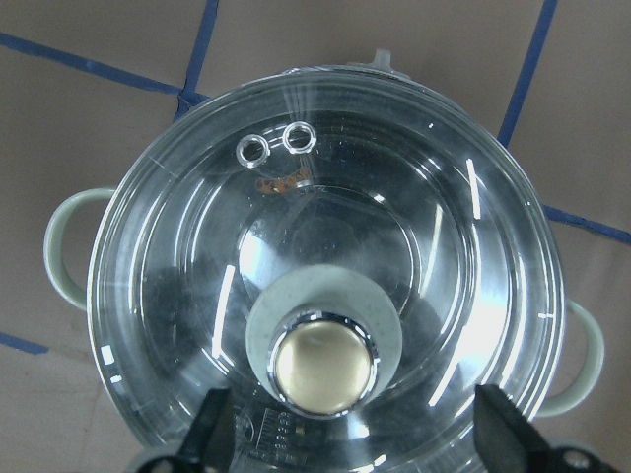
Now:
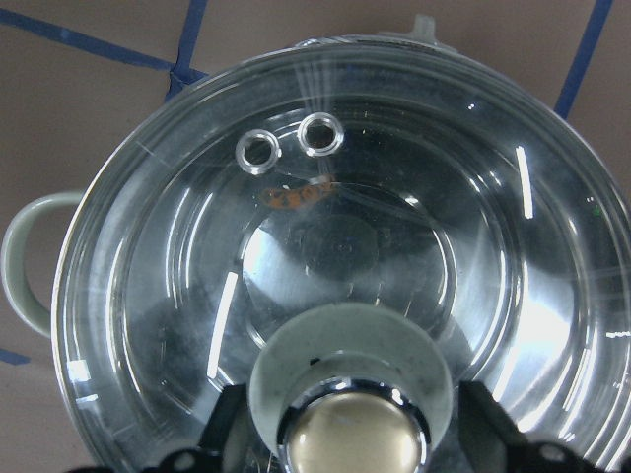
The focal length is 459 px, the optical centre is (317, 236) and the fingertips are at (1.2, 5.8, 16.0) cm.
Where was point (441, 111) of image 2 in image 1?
[395, 123]
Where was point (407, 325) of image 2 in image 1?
[367, 281]
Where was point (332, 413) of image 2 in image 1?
[307, 336]
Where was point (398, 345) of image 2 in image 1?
[359, 296]
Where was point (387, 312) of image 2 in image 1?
[351, 271]
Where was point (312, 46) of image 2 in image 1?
[294, 73]
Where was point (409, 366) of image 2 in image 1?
[368, 312]
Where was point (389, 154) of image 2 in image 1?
[361, 160]
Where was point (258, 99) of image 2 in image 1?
[253, 113]
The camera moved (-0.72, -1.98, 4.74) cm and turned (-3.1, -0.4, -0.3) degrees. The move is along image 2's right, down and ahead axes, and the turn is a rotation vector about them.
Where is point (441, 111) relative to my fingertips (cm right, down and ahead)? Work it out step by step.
Match in image 1: (395, 123)
Lens distortion: small
Corrected for the turn = (395, 123) rotated by (3.1, 0.4, 0.3) degrees = (400, 97)
Shift in x = 400 - 441 = -41 px
Pixels from centre = 400 - 317 = 83 px
Depth = (focal length · move right - pixels from centre · move ahead) / shift = (459 · (-0.72) - 83 · 4.74) / (-41) = (-330.48 - 393.42) / (-41) = -723.9 / (-41) = 17.7 cm
Right of the camera = (x - centre x) · depth / focal length = (441 - 317) · 17.7 / 459 = 4.8 cm
Down from the camera = (y - centre y) · depth / focal length = (111 - 236) · 17.7 / 459 = -4.8 cm
From the fingertips = (right, down, depth) - fingertips = (4.8, -4.8, 17.7) - (1.2, 5.8, 16.0) = (3.6, -10.6, 1.7) cm
Between the fingers? no
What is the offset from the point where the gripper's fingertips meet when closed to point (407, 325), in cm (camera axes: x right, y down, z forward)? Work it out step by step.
Match in image 1: (367, 281)
Lens distortion: small
Corrected for the turn = (367, 281) rotated by (3.1, 0.4, 0.3) degrees = (370, 256)
Shift in y = 256 - 325 = -69 px
Pixels from centre = 256 - 236 = 20 px
Depth = (focal length · move down - pixels from centre · move ahead) / shift = (459 · (-1.98) - 20 · 4.74) / (-69) = (-908.82 - 94.8) / (-69) = -1003.62 / (-69) = 14.5 cm
Right of the camera = (x - centre x) · depth / focal length = (407 - 317) · 14.5 / 459 = 2.8 cm
Down from the camera = (y - centre y) · depth / focal length = (325 - 236) · 14.5 / 459 = 2.8 cm
From the fingertips = (right, down, depth) - fingertips = (2.8, 2.8, 14.5) - (1.2, 5.8, 16.0) = (1.6, -3.0, -1.5) cm
Between the fingers? no
